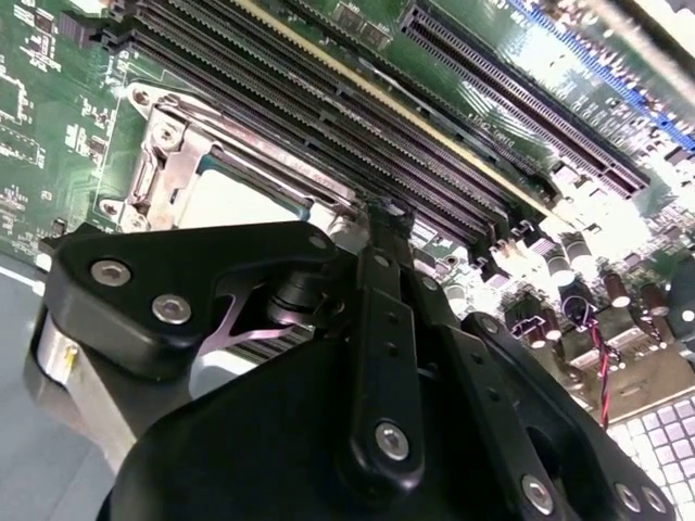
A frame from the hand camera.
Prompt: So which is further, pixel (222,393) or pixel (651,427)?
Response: Measured from the camera, the farther of pixel (222,393) and pixel (651,427) is pixel (651,427).

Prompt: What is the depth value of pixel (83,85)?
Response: Seen from the camera, pixel (83,85) lies at a depth of 0.141 meters.

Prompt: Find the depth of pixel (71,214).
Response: Pixel (71,214) lies at roughly 0.180 meters from the camera.

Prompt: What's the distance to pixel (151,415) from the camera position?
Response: The camera is separated from pixel (151,415) by 0.066 meters.

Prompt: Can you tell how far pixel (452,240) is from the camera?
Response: The distance from the camera to pixel (452,240) is 0.159 meters.

